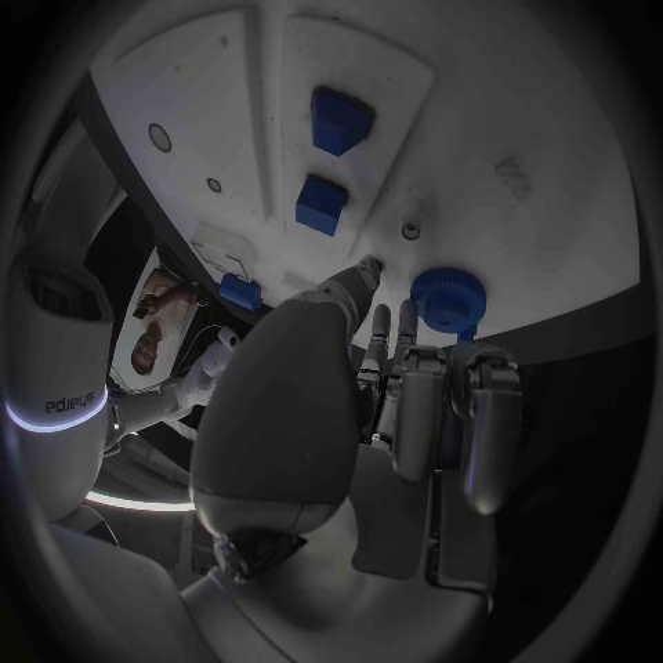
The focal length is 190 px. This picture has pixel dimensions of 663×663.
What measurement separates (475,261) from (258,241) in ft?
0.60

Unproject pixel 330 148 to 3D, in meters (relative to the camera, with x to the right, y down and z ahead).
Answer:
(-0.001, -0.051, 0.054)

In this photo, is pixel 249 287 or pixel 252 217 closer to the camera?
pixel 252 217

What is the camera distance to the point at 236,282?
257 millimetres

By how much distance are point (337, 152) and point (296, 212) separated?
38 millimetres

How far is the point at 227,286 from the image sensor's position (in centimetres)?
25.3

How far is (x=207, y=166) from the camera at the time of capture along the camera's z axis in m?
0.09

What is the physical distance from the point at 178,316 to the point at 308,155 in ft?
5.10

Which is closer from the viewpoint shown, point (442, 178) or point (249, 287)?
point (442, 178)

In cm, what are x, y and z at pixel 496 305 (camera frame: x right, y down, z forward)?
(13.6, -1.8, 12.4)

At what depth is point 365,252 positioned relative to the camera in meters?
0.14

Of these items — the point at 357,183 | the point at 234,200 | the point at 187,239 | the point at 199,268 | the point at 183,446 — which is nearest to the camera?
the point at 357,183

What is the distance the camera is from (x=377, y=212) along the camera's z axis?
103 millimetres

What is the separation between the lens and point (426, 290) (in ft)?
0.43

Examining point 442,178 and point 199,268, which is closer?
point 442,178

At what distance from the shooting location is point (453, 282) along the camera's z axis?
11.2cm

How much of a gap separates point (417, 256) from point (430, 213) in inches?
1.34

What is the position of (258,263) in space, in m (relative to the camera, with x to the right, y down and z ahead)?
(-0.091, -0.067, 0.212)

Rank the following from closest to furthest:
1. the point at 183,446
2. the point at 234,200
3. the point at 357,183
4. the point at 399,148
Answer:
the point at 399,148, the point at 357,183, the point at 234,200, the point at 183,446

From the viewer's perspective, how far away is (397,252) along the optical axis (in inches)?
4.95

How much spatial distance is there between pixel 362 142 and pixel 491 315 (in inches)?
6.26

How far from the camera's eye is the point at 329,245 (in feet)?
0.44

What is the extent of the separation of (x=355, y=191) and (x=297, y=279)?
135mm
